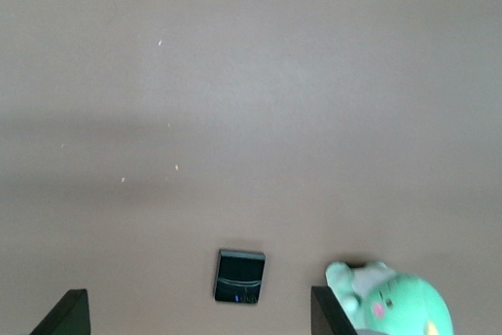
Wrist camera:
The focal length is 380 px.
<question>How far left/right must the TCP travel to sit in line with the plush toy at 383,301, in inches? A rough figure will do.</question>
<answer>Right: 8 inches</answer>
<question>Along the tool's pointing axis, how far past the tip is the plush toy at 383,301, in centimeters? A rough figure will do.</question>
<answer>About 29 centimeters</answer>
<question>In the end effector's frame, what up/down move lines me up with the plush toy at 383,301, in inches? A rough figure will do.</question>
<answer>Down: 6 inches</answer>
